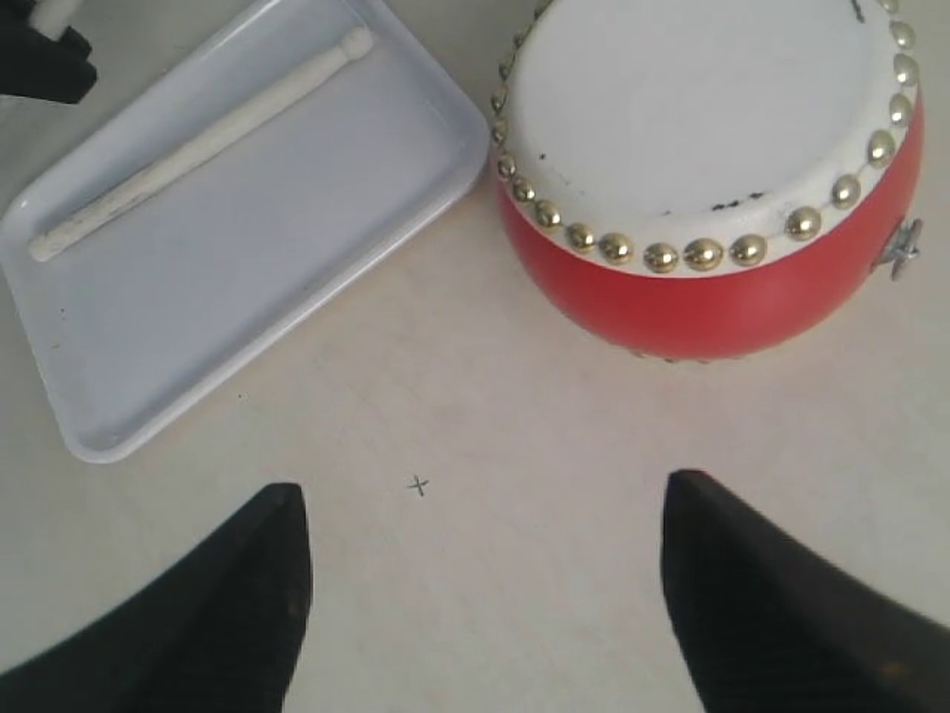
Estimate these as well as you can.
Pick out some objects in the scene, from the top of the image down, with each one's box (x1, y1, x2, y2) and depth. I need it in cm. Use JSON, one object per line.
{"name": "red drum", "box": [493, 0, 923, 361], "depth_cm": 20.1}
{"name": "white plastic tray", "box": [0, 0, 488, 463], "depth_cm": 38.5}

